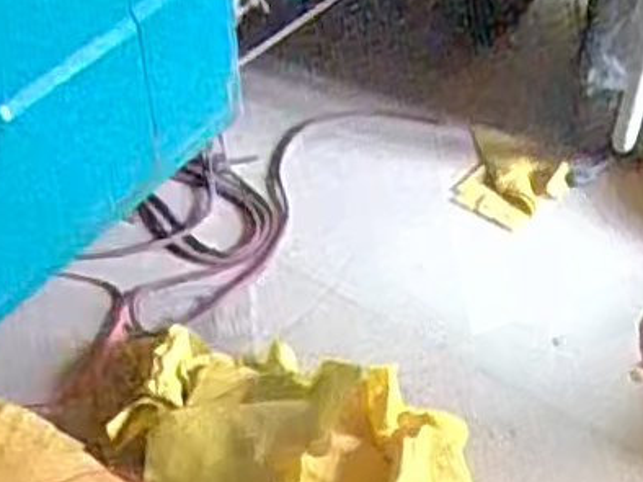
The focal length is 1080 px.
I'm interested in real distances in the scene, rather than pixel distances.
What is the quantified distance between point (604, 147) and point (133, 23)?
0.844 meters

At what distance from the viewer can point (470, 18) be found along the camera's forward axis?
2270 millimetres

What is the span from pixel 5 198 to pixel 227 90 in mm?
371

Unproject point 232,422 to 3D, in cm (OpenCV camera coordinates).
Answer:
(-10.4, 21.3, 125.8)

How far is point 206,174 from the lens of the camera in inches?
67.06

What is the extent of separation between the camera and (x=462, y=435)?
4.063ft

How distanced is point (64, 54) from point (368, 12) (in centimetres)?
93.6

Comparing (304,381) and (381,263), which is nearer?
(304,381)

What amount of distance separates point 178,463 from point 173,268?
1.327 feet

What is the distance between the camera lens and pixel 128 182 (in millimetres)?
1276

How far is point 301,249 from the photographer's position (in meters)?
1.668

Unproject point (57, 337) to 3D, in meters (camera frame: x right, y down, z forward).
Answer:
(-0.354, 0.131, 1.469)

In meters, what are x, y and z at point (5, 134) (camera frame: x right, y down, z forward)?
(-0.304, -0.100, 1.079)

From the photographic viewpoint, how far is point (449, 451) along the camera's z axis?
48.16 inches

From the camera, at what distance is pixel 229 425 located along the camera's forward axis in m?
1.257

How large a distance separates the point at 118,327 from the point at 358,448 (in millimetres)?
413

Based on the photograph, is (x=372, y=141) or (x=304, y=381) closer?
(x=304, y=381)

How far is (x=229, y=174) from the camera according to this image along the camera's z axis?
1718mm

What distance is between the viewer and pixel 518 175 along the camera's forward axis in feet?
5.647

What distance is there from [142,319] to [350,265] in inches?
13.73
